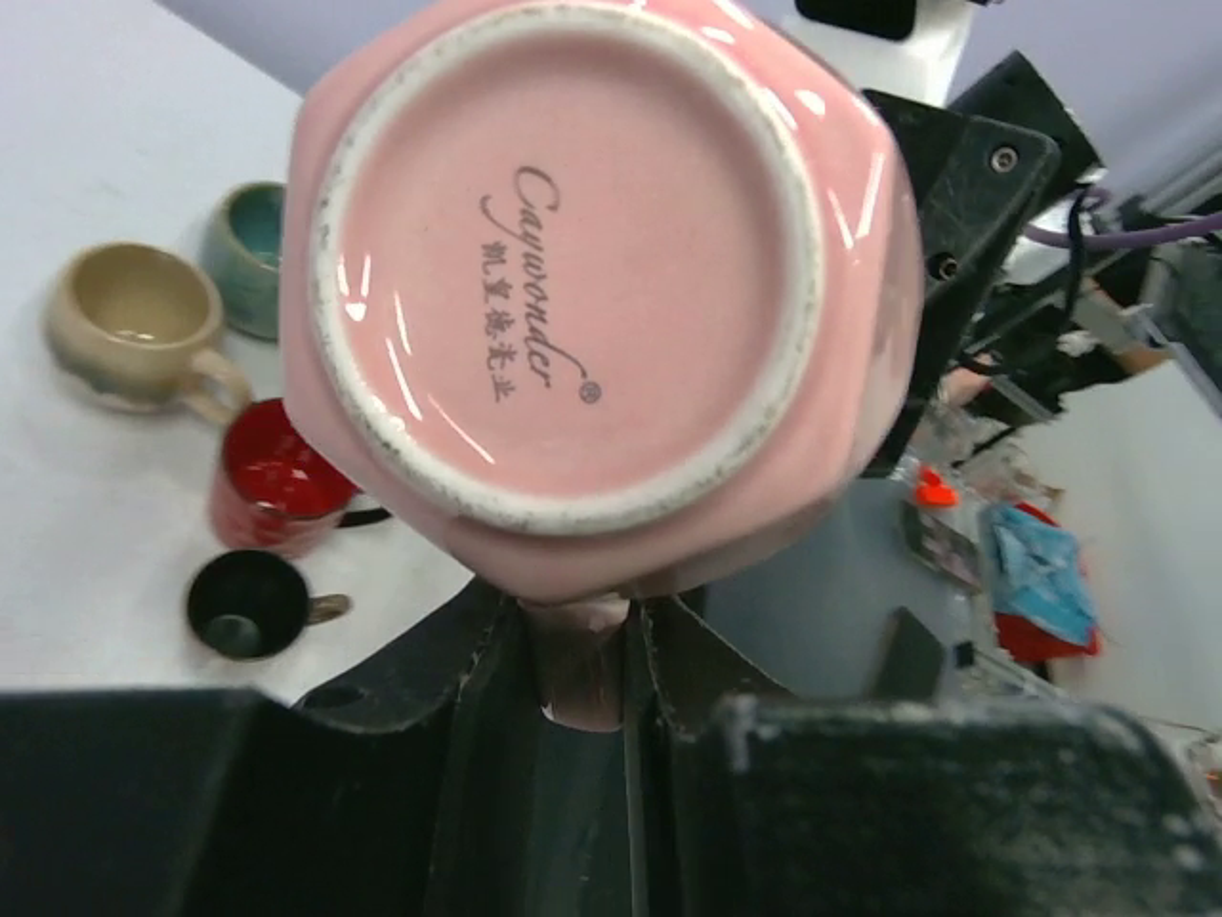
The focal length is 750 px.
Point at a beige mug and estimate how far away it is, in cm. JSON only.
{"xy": [134, 314], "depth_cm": 51.1}
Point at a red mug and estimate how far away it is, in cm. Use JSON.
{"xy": [264, 467], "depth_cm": 52.3}
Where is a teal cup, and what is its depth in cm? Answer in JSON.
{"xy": [243, 228], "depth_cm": 57.1}
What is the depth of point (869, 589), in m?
0.84
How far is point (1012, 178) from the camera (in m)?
0.19
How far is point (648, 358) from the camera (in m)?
0.08
